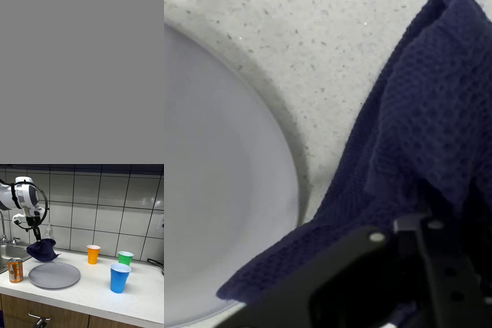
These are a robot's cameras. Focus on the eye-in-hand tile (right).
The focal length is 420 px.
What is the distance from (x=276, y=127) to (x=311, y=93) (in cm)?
3.0

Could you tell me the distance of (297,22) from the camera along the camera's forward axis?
245 mm

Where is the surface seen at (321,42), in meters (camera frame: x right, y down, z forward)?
(-0.003, -0.073, 0.252)

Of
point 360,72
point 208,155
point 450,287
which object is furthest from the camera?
point 208,155

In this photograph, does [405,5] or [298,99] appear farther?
[298,99]

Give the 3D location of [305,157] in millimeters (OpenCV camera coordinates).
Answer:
(-15, -5, 294)

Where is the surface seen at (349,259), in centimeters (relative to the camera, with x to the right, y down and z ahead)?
(0.6, 2.5, 10.8)

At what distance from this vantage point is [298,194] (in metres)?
0.297

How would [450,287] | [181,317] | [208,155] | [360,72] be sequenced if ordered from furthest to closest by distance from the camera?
[181,317] > [208,155] > [360,72] > [450,287]

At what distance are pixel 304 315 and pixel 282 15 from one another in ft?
0.637

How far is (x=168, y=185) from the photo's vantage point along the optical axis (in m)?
0.296

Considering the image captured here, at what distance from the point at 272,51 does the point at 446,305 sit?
0.672 ft

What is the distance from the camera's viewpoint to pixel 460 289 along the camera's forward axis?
0.282ft

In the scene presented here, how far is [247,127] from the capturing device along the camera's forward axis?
0.272m

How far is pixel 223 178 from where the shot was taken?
11.62 inches

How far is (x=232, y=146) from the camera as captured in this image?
282 millimetres

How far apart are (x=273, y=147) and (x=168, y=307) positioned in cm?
17.2

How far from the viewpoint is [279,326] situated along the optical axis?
0.087 metres

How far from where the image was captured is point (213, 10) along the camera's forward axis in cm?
24.1

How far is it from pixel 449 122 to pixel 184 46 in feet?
0.551

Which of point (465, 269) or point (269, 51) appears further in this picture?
point (269, 51)

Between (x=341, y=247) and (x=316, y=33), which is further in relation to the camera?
(x=316, y=33)

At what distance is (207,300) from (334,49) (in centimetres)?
22.7
